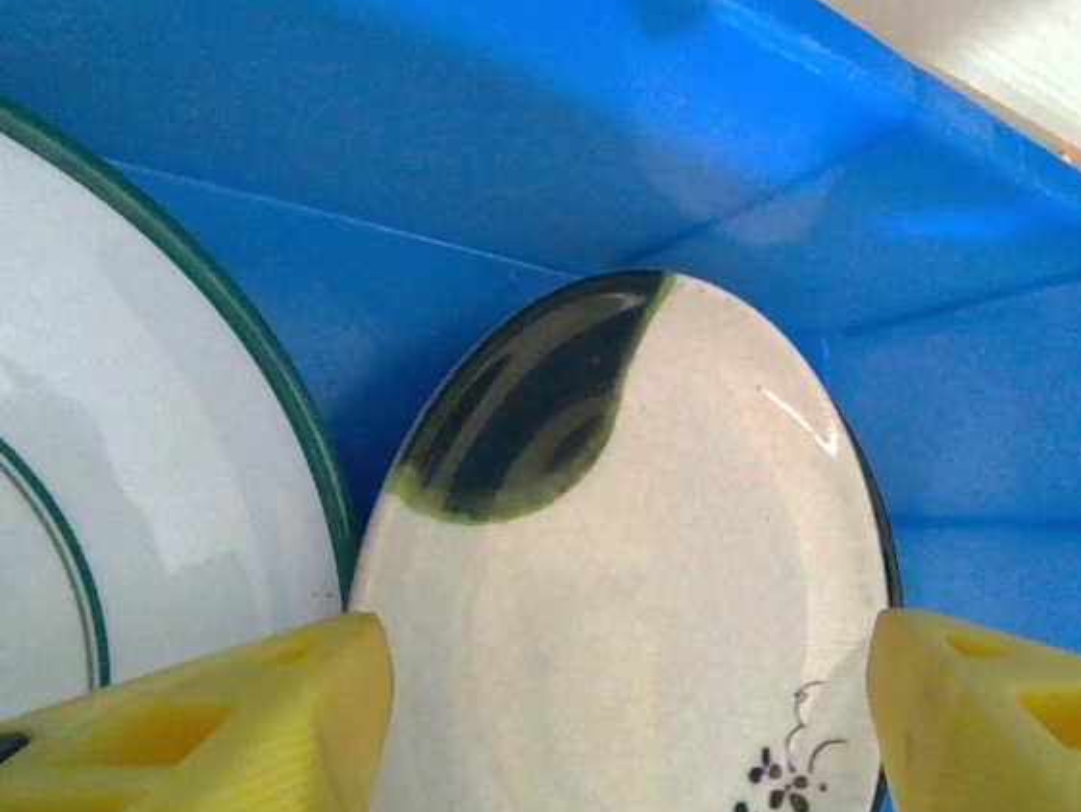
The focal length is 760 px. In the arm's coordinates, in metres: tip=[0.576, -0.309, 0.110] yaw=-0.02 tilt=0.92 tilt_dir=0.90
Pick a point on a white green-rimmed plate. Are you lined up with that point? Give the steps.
White green-rimmed plate: pixel (116, 485)
Spot straight below the gripper: (451, 623)
Error right in the picture ≈ -0.052 m
Error up in the picture ≈ 0.022 m
Picture right, in the arm's axes = (cos(yaw), sin(yaw)) = (cos(-0.02), sin(-0.02)) = (1.000, -0.020)
Picture up, in the arm's axes = (-sin(yaw), cos(yaw)) = (0.020, 1.000)
Move = error right * picture right + error up * picture up = -0.052 * (1.000, -0.020) + 0.022 * (0.020, 1.000) = (-0.052, 0.023) m
New position = tip + move = (0.576, -0.309) + (-0.052, 0.023) = (0.524, -0.286) m
Distance to move = sqrt((-0.052)^2 + 0.023^2) = 0.057 m
Lined up (within 0.02 m)? 0.057 >= 0.02, so no
